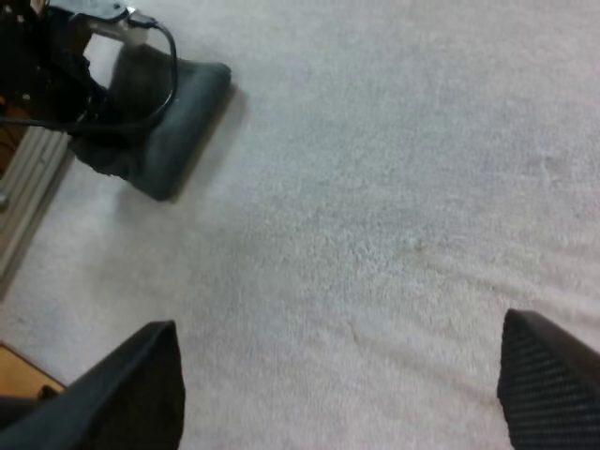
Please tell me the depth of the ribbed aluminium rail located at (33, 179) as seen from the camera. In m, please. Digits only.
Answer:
0.68
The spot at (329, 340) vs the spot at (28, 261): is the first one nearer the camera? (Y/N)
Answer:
Y
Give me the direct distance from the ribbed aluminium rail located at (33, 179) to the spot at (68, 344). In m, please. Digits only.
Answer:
0.22
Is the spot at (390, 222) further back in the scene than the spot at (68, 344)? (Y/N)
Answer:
N
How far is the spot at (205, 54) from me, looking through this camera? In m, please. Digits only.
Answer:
0.63
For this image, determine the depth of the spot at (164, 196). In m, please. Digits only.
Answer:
0.58
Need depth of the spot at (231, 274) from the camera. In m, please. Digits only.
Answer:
0.52
